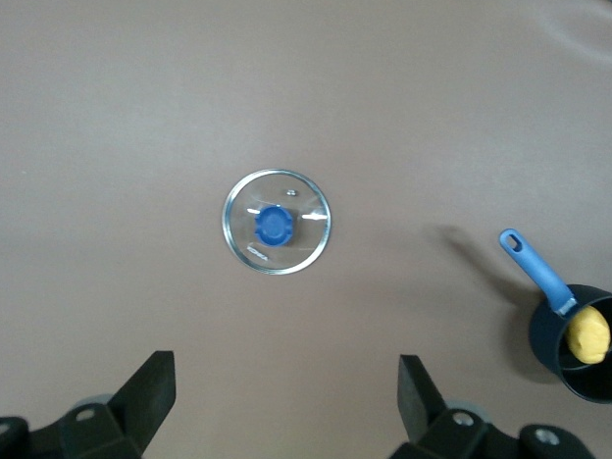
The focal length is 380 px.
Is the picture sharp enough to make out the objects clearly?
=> Yes, the objects are reasonably clear, though the image looks a little soft.
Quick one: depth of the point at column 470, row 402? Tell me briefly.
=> 65.6 centimeters.
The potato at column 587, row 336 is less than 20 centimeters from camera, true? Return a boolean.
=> false
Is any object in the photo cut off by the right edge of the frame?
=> Yes, one of the objects runs past the right edge.
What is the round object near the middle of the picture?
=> A glass lid with a blue knob
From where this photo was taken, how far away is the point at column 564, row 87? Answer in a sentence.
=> I'd estimate 59.2 centimeters.
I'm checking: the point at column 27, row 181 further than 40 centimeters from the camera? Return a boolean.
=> true
